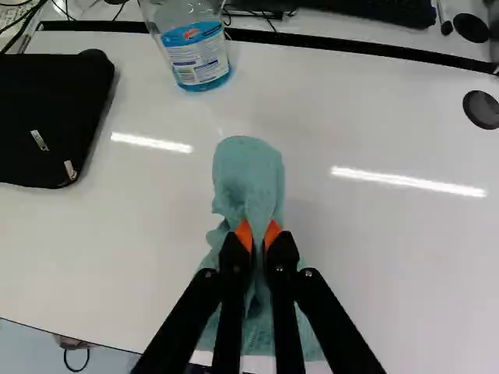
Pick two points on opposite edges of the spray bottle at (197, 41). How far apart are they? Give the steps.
True size ≈ 10.2 cm
Endpoints: (159, 47), (225, 38)
Size in pixels = √((225 − 159)² + (47 − 38)²) = 67 px
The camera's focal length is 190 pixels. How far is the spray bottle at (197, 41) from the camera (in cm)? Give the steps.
Distance from the camera = focal length × true size ÷ size in pixels = 190 × 10.2 ÷ 67 = 28.9 cm
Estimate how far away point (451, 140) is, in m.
0.343
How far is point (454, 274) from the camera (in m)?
0.292
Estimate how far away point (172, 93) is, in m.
0.370
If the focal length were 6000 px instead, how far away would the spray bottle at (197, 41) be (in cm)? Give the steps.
Distance from the camera = focal length × true size ÷ size in pixels = 6000 × 10.2 ÷ 67 = 913.4 cm
